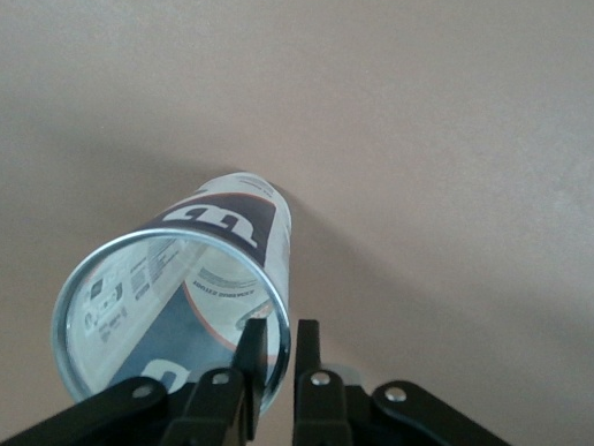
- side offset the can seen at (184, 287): Left 6 centimeters.
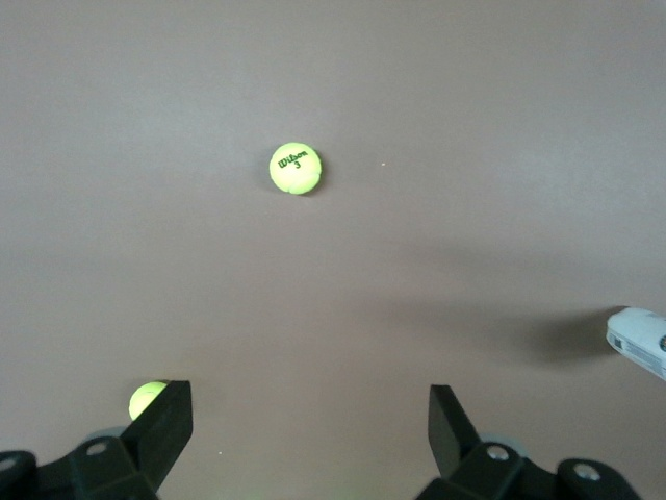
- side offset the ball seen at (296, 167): Left 4 centimeters.
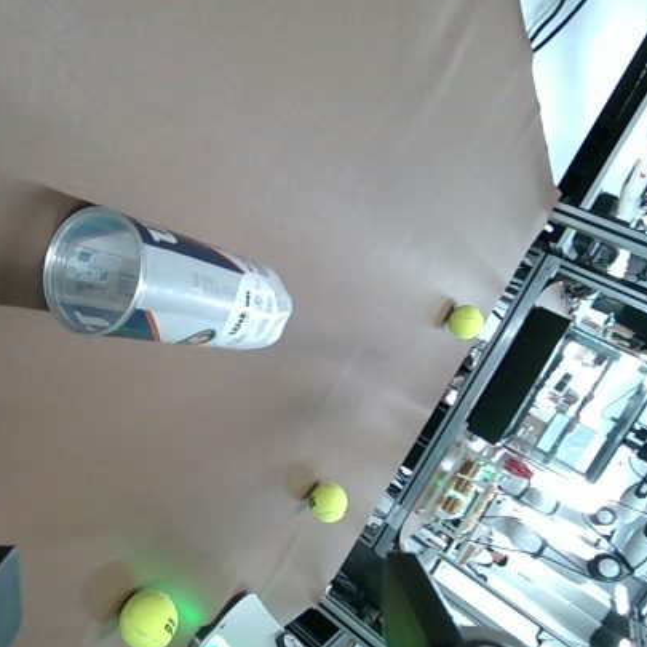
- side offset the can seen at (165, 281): Left 3 centimeters.
